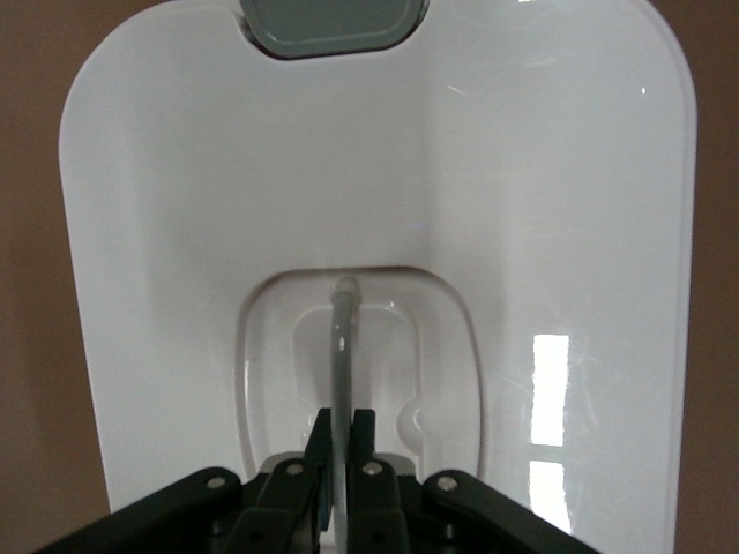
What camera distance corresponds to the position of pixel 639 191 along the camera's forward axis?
5.79 inches

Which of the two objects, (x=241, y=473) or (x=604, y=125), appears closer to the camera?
(x=604, y=125)

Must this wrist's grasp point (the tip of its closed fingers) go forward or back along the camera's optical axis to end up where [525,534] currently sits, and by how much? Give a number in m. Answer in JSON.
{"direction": "back", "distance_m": 0.073}

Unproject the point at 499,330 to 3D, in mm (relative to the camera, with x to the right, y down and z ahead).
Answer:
(46, 18, 164)

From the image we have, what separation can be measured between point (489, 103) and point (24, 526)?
1.661 feet

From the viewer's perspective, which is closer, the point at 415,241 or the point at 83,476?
the point at 415,241

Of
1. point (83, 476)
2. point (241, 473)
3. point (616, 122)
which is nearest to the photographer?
point (616, 122)

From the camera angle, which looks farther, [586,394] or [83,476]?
[83,476]

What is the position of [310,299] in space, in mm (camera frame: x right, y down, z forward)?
(-24, 7, 174)

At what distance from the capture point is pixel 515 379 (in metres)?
0.167

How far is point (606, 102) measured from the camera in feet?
0.467

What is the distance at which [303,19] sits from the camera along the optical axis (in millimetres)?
146

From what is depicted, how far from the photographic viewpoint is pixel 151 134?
163 mm

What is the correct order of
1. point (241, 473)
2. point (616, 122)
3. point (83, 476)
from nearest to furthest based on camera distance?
point (616, 122) → point (241, 473) → point (83, 476)

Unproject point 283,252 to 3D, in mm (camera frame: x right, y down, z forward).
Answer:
(-33, -11, 166)

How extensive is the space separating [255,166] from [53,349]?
0.312 m

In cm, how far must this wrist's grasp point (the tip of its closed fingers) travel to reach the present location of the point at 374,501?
6.6

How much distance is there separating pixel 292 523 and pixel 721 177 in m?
0.167

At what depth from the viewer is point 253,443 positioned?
0.188 meters

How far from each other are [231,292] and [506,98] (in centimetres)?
12.0

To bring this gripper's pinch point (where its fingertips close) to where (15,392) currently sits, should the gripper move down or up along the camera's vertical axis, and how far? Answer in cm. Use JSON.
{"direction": "down", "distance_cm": 3.1}

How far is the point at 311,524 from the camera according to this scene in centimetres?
10.9

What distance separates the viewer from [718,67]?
0.141 m

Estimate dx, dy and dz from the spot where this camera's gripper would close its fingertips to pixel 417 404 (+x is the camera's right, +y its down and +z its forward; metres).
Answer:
(0.027, -0.015, 0.008)

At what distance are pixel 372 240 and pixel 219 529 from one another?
10.0 centimetres

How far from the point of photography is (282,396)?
0.185m

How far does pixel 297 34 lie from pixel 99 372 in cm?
15.8
